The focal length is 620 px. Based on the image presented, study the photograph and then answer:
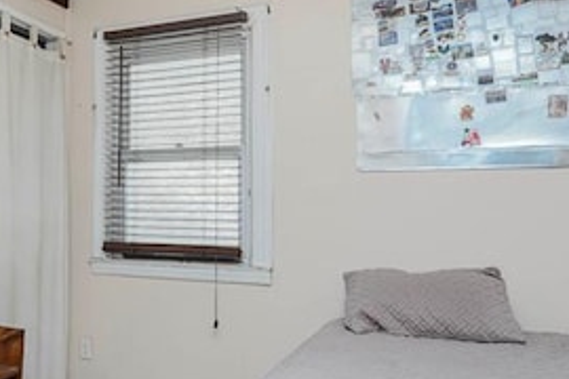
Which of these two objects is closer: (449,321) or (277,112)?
(449,321)

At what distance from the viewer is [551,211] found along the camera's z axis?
2873 millimetres

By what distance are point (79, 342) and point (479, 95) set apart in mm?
2383

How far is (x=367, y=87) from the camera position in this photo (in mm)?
3027

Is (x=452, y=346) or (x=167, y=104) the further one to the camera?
(x=167, y=104)

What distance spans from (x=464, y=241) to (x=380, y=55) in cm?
91

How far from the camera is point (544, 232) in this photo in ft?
9.44

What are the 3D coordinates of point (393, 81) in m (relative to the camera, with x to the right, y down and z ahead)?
(0.46, -0.49, 3.00)

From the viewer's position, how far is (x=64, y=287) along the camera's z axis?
3.26 metres

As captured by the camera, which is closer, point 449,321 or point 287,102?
point 449,321

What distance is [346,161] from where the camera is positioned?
3051 mm

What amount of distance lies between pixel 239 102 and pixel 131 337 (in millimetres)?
1393

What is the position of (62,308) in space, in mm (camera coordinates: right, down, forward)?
(-1221, 658, 3239)

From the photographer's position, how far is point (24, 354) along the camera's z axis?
283 centimetres

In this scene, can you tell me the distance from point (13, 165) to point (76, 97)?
0.66m

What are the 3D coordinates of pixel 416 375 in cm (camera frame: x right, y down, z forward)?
(37, 55, 195)

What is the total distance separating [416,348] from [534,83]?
50.3 inches

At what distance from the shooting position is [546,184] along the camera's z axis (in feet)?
9.44

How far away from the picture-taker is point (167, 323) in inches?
128

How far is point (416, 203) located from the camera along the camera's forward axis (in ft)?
9.77

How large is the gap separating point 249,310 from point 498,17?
1.72 m
